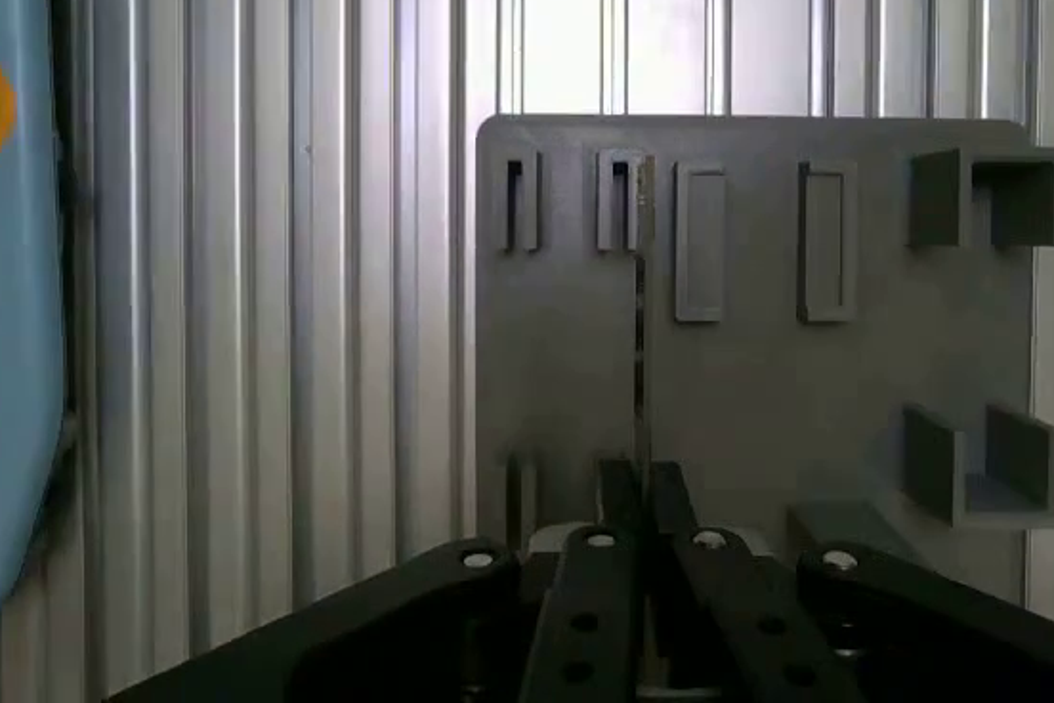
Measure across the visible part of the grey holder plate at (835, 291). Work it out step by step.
Real size: about 20.8 cm
Edge pixels: (478, 349), (1028, 359)
Apparent size = sqrt((1028 - 478)^2 + (359 - 349)^2) = 550 px
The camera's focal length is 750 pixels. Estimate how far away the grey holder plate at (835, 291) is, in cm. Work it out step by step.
Depth = focal length * real size / apparent size = 750 * 20.8 / 550 = 28.4 cm
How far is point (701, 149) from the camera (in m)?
0.278
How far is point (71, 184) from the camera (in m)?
0.278
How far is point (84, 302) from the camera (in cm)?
28.4
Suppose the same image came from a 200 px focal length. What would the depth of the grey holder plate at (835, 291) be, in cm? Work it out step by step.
Depth = focal length * real size / apparent size = 200 * 20.8 / 550 = 7.6 cm
